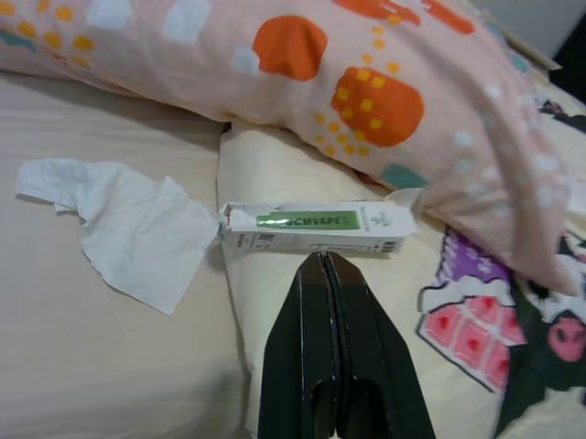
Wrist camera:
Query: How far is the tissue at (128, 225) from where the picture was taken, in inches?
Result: ~12 inches
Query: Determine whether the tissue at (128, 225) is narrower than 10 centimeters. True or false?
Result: True
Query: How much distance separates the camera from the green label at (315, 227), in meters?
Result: ~0.27 meters
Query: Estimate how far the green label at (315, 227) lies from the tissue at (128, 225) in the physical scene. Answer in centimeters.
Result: ~15 centimeters
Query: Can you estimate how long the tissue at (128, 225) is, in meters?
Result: ~0.17 meters
